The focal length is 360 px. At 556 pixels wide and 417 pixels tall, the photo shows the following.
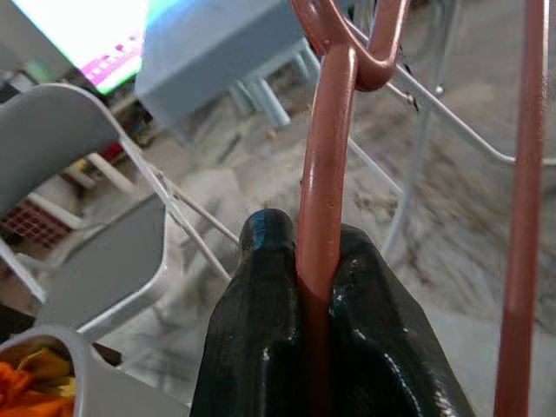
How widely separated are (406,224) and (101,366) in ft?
2.76

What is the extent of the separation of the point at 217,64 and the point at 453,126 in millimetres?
582

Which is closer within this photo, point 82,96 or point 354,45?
point 354,45

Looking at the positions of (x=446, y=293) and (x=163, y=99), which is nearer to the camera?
(x=163, y=99)

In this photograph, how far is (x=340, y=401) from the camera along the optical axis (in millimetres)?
62

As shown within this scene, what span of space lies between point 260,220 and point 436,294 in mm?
882

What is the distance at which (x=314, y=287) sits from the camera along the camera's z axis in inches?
2.62

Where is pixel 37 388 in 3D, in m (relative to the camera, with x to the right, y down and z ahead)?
(-0.303, 0.222, 0.437)

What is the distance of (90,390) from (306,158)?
399 millimetres

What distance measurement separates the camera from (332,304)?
0.07m

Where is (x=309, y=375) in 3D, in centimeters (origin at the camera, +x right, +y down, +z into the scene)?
(0.5, 3.0, 6.4)

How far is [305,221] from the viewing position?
7.0cm

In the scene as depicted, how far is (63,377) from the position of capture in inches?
17.73

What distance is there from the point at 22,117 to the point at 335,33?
99.2cm

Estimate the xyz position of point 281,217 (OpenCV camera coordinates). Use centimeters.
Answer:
(0.0, 0.2, 8.8)

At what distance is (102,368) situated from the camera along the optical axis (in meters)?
0.41

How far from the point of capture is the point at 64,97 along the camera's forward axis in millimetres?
811

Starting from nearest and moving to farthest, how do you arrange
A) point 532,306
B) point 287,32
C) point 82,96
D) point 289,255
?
point 289,255 < point 532,306 < point 287,32 < point 82,96

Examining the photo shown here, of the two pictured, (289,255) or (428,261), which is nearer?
(289,255)

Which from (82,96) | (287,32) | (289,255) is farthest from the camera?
(82,96)

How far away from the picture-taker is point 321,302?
0.07m

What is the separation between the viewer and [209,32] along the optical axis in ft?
1.13

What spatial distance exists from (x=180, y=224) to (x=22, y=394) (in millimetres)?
485
